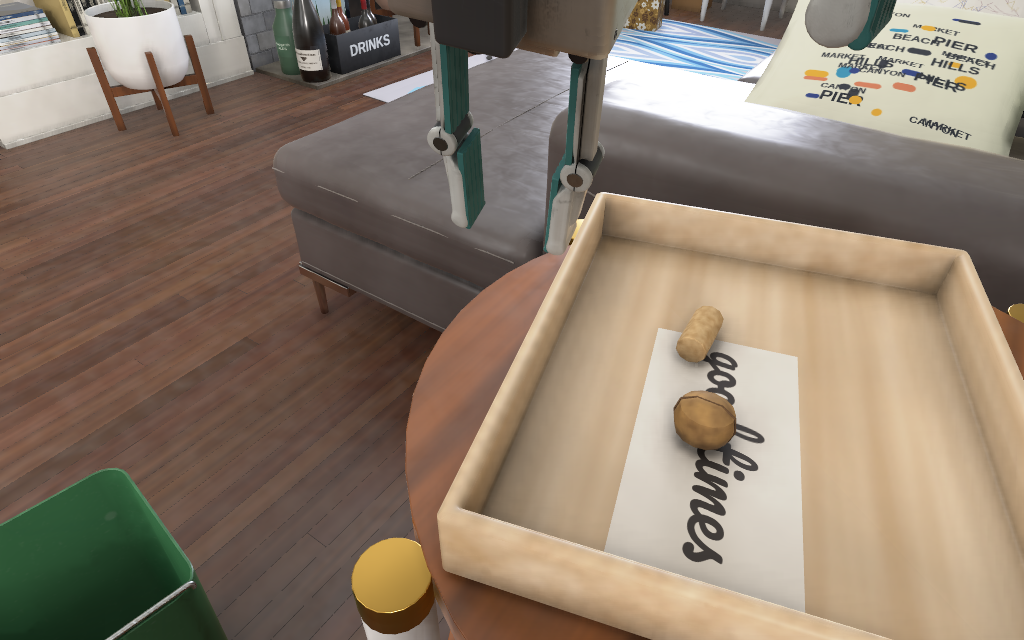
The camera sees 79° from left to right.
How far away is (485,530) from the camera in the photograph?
0.295 metres

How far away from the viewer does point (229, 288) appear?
160.8 cm

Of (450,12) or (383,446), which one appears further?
(383,446)

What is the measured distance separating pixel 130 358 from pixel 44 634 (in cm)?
73.0

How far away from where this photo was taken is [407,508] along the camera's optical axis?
1.101 meters

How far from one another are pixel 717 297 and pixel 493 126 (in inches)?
36.70

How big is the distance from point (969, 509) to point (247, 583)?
3.221 ft

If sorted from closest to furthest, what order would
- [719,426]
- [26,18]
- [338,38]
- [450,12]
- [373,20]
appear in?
1. [450,12]
2. [719,426]
3. [26,18]
4. [338,38]
5. [373,20]

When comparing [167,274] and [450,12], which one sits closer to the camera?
[450,12]

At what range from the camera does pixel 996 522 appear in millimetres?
346

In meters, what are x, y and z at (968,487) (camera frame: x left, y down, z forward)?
(-0.266, 0.098, 0.364)

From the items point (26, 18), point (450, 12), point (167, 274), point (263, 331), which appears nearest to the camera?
point (450, 12)

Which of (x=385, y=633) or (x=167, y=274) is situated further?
(x=167, y=274)

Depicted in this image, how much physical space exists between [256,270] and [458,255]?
2.759ft

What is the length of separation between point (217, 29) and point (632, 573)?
3.139m

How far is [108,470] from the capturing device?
758 mm

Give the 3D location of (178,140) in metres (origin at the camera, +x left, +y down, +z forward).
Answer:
(1.249, -0.672, 2.336)

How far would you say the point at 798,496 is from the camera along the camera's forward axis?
0.357m

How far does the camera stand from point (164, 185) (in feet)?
6.728

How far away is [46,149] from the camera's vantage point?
7.415 feet

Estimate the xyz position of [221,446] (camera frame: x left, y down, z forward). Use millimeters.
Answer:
(561, 244, 1205)

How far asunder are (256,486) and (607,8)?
1114 mm

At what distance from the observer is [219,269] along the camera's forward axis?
167.5 cm
